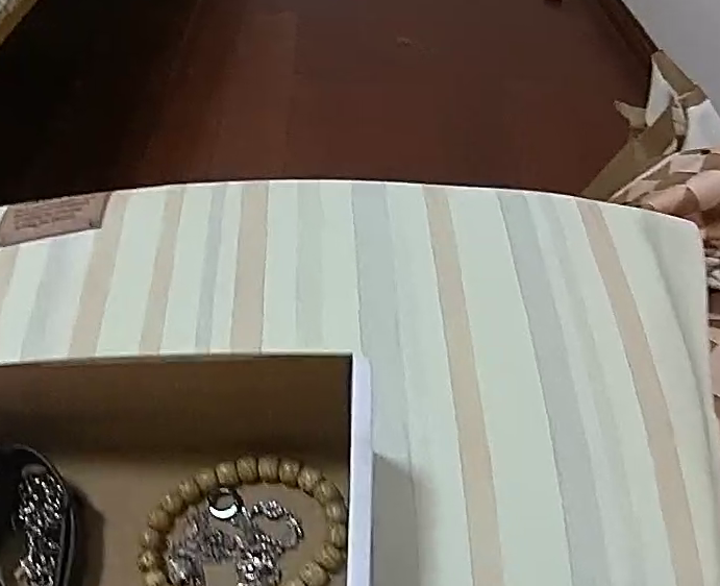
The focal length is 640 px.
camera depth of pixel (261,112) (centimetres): 118.0
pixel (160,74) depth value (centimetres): 130.1
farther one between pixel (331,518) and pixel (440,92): pixel (440,92)
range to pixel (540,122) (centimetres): 115.1
